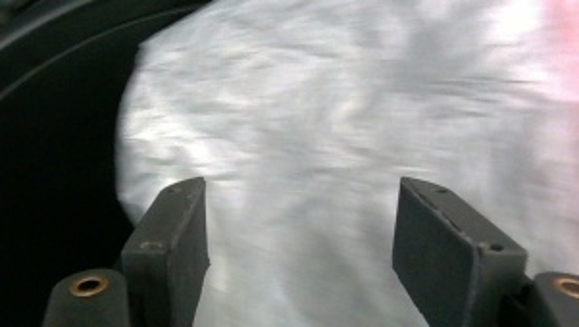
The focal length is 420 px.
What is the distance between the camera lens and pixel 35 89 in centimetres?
15.4

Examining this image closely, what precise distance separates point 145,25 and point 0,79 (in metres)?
0.057

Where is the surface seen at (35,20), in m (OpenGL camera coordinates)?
(-0.089, 0.050, -0.143)

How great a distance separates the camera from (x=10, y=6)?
0.344 meters

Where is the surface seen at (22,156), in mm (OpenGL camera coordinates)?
(-105, 3, -158)

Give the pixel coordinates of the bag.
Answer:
[397, 91]

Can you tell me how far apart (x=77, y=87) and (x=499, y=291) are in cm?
16.1

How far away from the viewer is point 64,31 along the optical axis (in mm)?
150

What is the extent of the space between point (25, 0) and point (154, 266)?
1.249ft

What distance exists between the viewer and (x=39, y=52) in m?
0.149

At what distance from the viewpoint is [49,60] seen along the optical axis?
0.152m

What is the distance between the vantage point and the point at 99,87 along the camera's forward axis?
171mm

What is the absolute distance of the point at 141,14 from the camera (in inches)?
6.39

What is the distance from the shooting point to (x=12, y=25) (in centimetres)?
14.1
